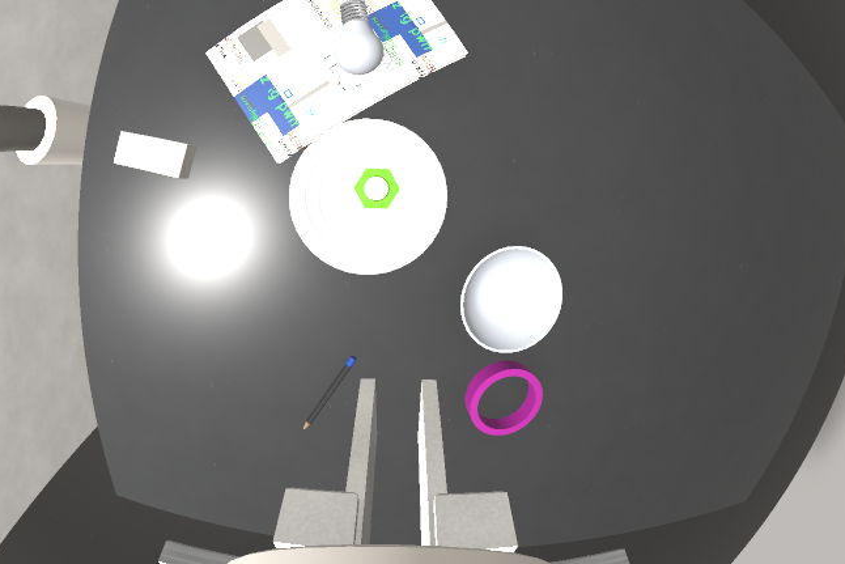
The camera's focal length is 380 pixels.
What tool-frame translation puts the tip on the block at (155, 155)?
252 mm left, 57 mm up and 274 mm forward in the hand's frame.
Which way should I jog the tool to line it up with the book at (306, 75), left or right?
Hmm, left.
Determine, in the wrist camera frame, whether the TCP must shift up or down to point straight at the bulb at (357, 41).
The answer is up.
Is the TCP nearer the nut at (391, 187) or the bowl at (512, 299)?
the nut
